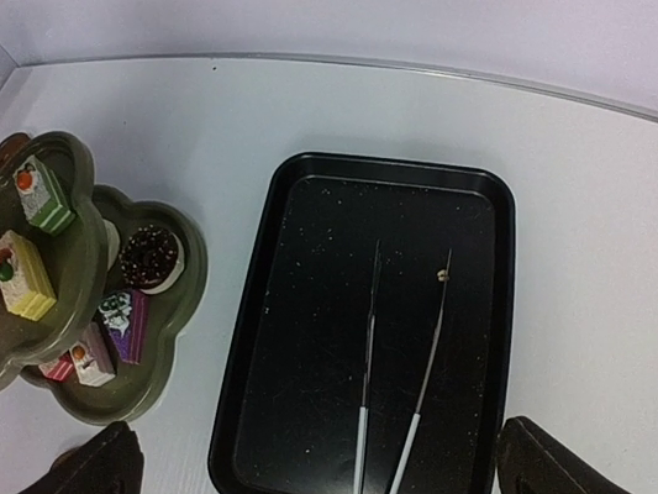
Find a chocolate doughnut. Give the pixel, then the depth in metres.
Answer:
[148, 257], 0.394 metres

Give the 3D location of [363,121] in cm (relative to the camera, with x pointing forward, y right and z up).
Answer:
(46.0, 3.9, 14.0)

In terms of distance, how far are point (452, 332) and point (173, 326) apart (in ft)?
0.861

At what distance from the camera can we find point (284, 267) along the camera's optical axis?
40.8 cm

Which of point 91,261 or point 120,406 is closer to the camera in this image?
point 91,261

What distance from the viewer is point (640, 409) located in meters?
0.312

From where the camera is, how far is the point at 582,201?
39.5cm

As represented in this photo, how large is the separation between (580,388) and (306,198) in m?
0.329

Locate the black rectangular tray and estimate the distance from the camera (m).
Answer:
(306,309), 0.391 m

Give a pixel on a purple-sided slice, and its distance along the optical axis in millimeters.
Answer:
(127,324), 368 millimeters

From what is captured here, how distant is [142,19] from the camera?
1.661 ft

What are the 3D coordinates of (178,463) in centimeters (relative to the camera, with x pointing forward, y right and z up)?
(35.0, -14.1, -20.6)

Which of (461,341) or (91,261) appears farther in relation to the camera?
(461,341)

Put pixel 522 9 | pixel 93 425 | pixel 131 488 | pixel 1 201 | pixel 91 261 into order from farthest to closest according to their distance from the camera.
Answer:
pixel 522 9, pixel 93 425, pixel 1 201, pixel 91 261, pixel 131 488

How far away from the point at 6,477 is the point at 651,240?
0.782 meters

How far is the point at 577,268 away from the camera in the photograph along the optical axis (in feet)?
1.220

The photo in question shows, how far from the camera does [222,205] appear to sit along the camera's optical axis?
1.453 ft

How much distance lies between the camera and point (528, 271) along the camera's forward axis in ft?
1.240

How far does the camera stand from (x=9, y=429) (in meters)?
0.374

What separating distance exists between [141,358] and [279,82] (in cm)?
35.8
